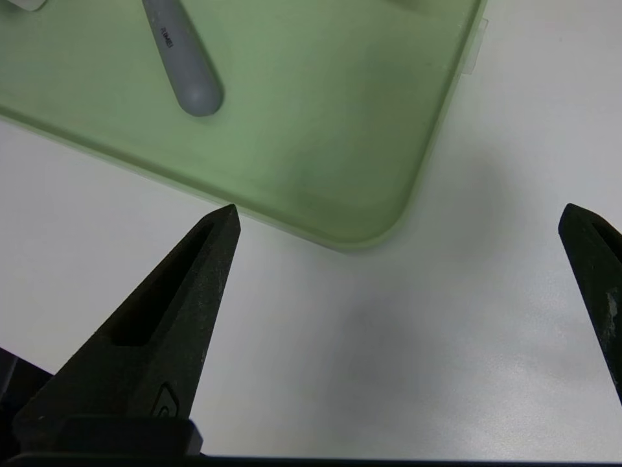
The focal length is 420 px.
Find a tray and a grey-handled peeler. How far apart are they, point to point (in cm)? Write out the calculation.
Tray: at (336, 69), depth ≈ 23.3 cm
Grey-handled peeler: at (195, 85), depth ≈ 22.6 cm
Offset across the image ≈ 7.7 cm
Depth offset = 23.3 - 22.6 = 0.7 cm
Total distance = √(offset across the image² + depth offset²) = √(7.7² + 0.7²) = 7.7 cm
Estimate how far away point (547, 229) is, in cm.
21.2
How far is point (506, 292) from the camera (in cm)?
21.4
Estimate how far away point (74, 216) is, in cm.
26.5
